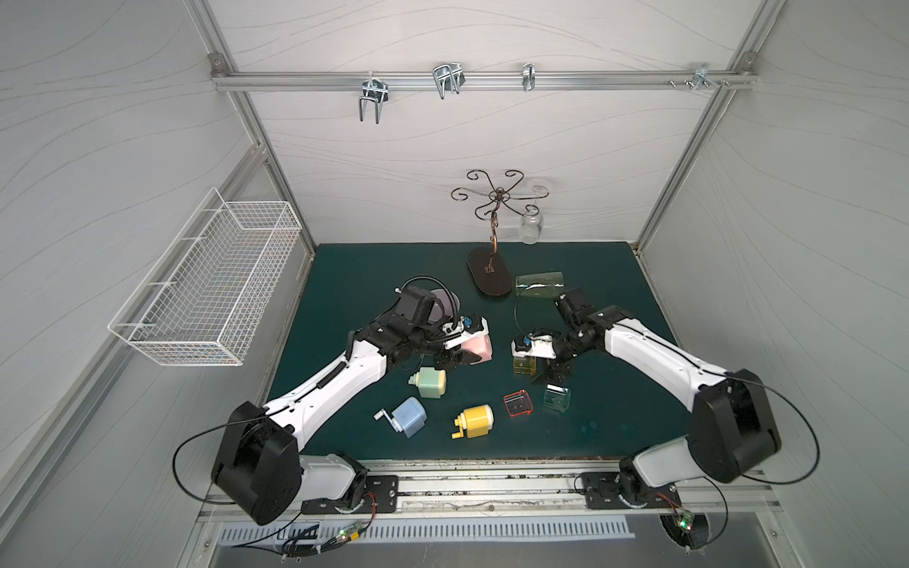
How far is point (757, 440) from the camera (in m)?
0.448
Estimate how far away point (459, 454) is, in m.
0.807
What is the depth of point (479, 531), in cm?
71.2
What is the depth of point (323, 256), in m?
1.220
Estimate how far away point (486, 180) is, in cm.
96.9
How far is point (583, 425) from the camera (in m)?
0.849
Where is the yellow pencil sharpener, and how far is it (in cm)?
(474, 421), 77.4 cm
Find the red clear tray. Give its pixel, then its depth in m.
(519, 403), 0.879 m
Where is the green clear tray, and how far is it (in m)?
(555, 396), 0.917 m
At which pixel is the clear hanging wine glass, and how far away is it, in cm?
(531, 224), 100.6 cm
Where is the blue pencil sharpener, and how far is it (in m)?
(410, 416), 0.784 m
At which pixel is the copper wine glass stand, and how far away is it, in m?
(489, 267), 1.142 m
